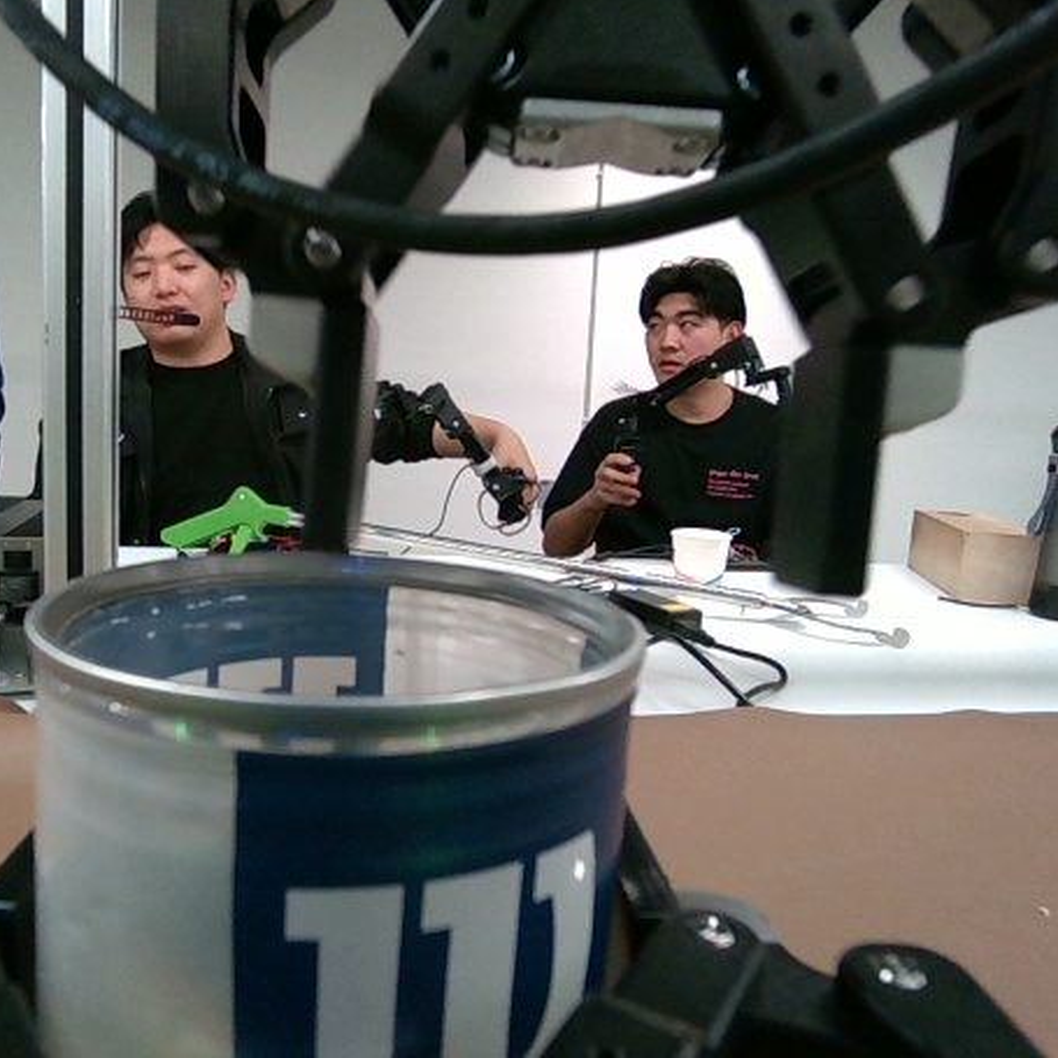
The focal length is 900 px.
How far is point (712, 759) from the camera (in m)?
0.60
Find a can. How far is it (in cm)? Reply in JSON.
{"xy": [349, 849], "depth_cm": 8.5}
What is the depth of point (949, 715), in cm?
70.5
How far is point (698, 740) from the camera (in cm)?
63.3
